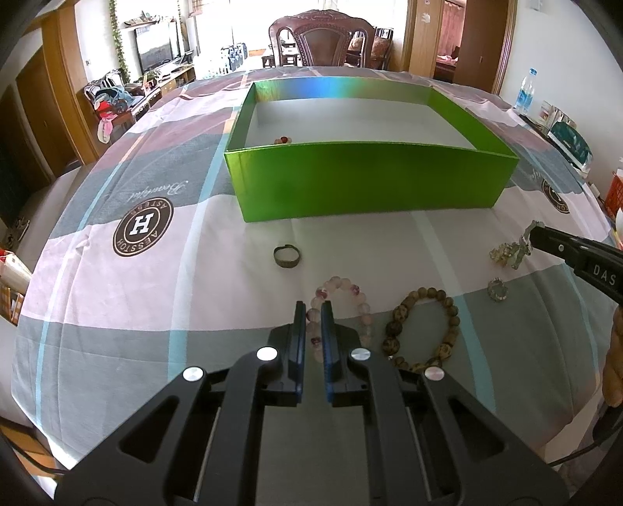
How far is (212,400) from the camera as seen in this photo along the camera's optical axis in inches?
2.45

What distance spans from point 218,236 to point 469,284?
218 millimetres

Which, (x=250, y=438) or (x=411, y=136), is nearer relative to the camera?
(x=250, y=438)

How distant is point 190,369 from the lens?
6.5 centimetres

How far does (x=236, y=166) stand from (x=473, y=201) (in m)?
0.231

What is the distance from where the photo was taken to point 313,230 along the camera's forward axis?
0.201m

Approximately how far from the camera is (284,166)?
16.2 cm

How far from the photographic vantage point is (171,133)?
0.337 m

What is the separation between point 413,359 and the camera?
136mm

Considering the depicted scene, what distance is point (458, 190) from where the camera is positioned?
197mm

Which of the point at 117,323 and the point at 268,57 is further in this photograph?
the point at 268,57

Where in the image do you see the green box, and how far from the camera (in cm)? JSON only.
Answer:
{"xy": [370, 179], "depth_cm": 17.9}

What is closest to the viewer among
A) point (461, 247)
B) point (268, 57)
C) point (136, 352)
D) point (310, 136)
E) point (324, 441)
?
point (324, 441)

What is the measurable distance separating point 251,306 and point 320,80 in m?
0.302

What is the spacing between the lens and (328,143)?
0.150 meters

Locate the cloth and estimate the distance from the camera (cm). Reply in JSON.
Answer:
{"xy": [117, 311], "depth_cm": 14.9}

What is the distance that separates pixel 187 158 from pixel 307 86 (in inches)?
7.59

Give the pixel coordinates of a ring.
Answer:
[287,256]

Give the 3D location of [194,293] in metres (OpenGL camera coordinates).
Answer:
(-0.089, -0.036, -0.164)

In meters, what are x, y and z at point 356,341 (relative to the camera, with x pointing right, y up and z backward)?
(0.018, -0.038, -0.090)
